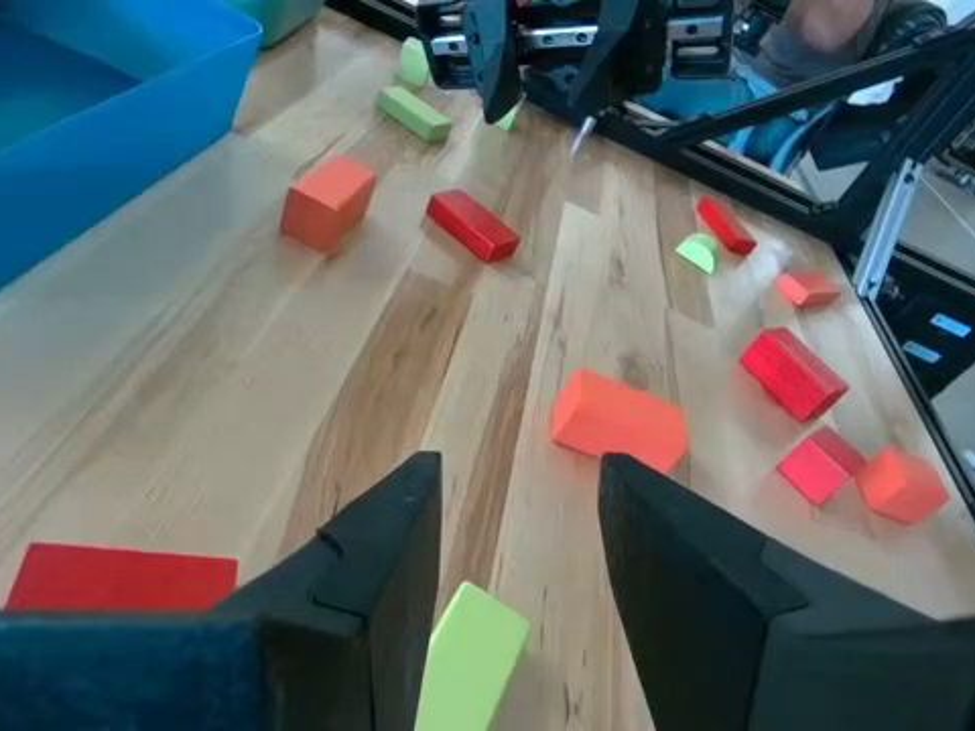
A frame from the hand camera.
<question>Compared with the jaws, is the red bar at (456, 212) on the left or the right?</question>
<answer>left</answer>
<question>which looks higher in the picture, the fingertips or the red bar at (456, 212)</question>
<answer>the red bar at (456, 212)</answer>
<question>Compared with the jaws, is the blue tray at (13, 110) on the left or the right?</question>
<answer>left</answer>
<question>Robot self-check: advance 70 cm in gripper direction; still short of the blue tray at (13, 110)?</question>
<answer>no</answer>
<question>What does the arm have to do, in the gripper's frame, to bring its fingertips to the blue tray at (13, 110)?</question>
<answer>26.5 cm left, 6.8 cm up, 29.0 cm forward</answer>
